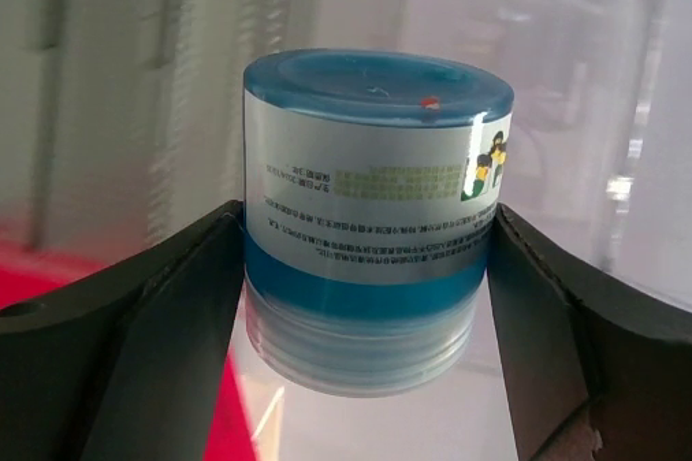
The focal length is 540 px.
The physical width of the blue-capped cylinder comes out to 5.6 cm.
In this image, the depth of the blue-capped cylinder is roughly 10.0 cm.
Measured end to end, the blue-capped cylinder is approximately 8.4 cm.
